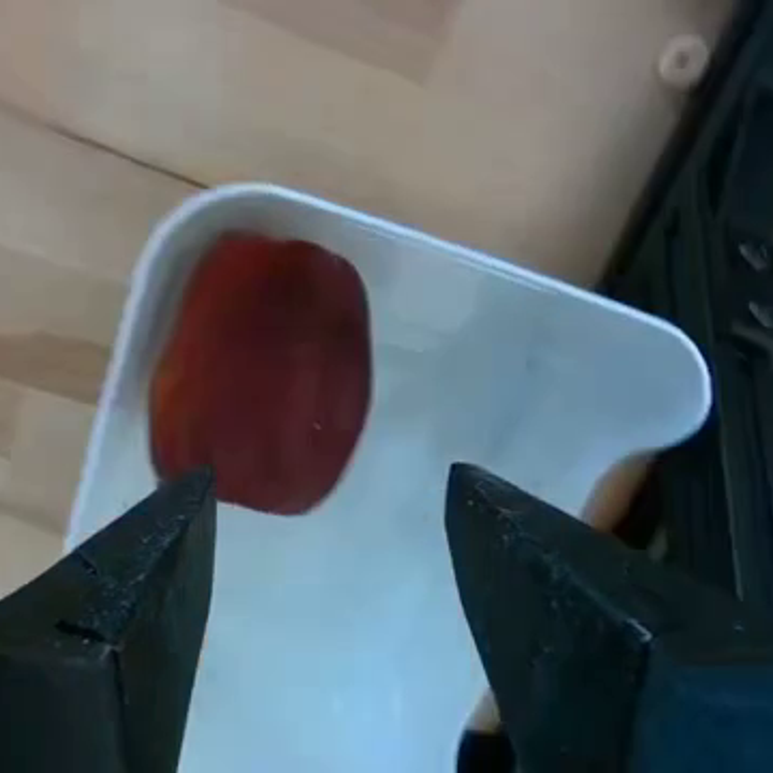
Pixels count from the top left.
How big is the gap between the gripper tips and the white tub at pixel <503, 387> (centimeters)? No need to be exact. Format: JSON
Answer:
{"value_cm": 15}
